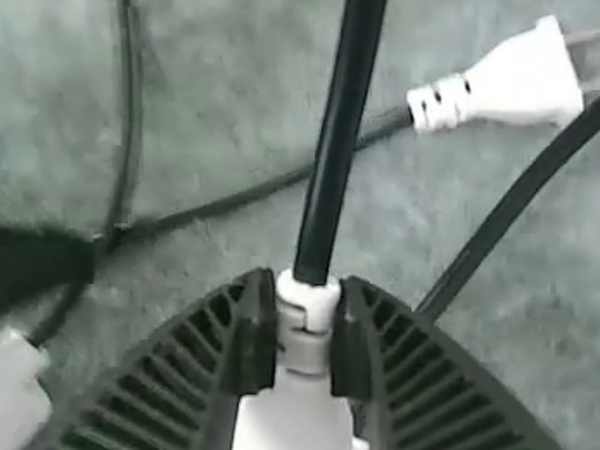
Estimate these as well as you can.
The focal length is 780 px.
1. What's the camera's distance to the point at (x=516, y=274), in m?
0.180m
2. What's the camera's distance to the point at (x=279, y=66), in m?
0.200m
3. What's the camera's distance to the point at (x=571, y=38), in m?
0.187m
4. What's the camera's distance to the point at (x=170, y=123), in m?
0.202m
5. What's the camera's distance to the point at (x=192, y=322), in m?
0.117m
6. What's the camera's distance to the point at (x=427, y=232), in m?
0.185m
